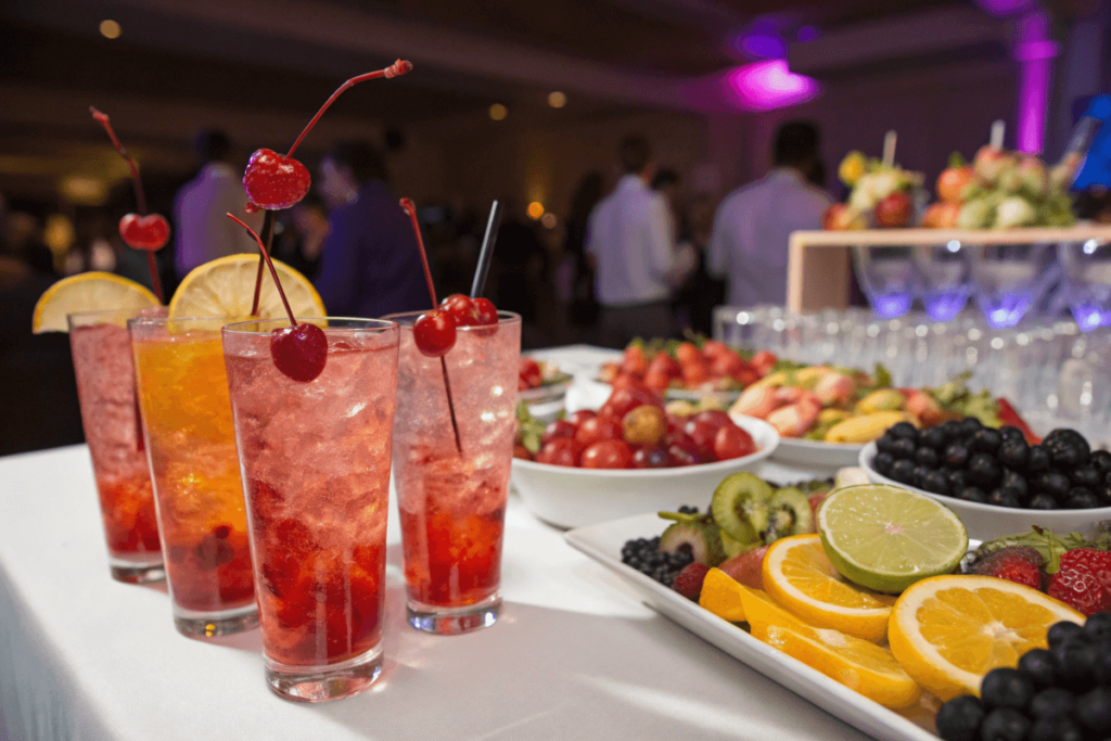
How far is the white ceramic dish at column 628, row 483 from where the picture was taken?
53.3 cm
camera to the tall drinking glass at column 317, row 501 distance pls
37.9 cm
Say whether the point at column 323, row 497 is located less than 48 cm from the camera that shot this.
Yes
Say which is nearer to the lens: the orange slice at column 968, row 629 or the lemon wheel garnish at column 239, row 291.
The orange slice
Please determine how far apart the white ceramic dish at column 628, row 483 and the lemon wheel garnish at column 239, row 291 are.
23.4 cm
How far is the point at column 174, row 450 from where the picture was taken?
42.9 cm
